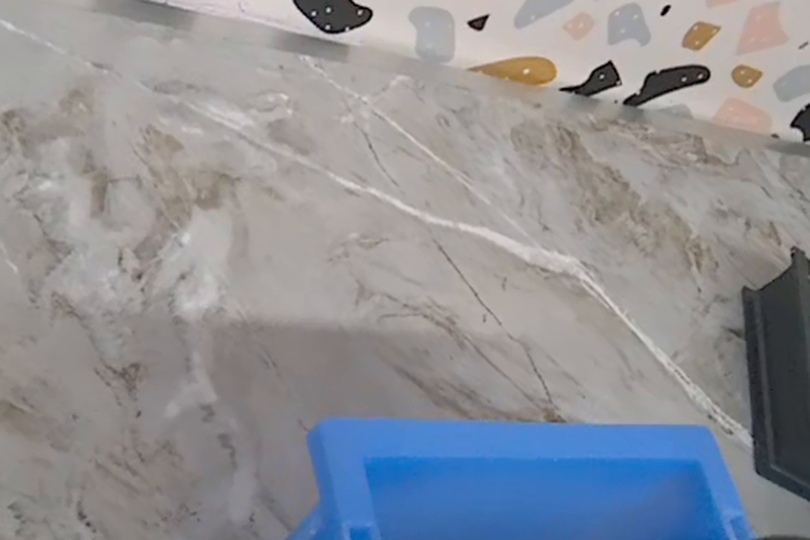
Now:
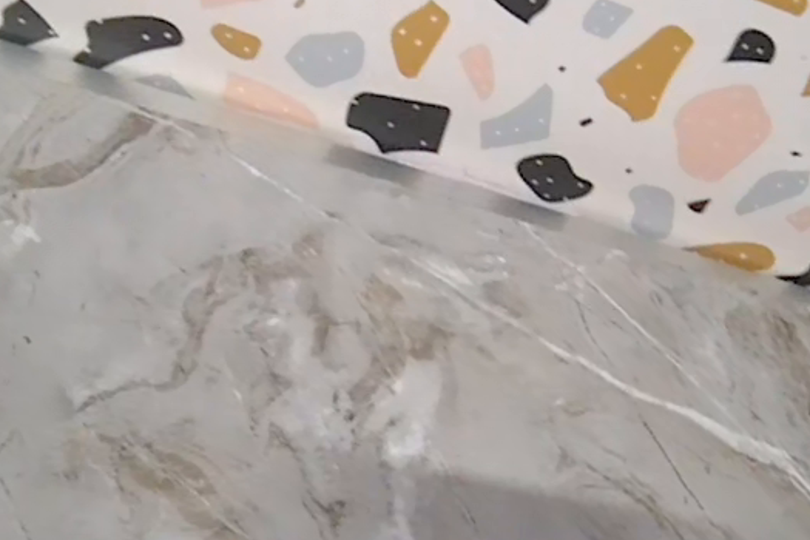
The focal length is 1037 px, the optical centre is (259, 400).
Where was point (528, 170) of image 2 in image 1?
[305, 1]
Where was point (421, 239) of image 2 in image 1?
[198, 83]
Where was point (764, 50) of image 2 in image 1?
out of view
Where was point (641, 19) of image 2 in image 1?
out of view
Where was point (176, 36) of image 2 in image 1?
out of view
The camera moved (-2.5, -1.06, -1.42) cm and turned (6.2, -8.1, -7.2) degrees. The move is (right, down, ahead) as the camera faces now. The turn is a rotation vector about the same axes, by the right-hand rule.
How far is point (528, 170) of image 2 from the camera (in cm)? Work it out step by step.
Match in image 1: (305, 1)
Lens distortion: small, but non-square pixels can throw off triangulation
Depth by eye ≈ 58.7 cm
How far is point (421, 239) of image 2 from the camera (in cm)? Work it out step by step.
Match in image 1: (198, 83)
Lens distortion: small, but non-square pixels can throw off triangulation
Depth by eye ≈ 52.0 cm
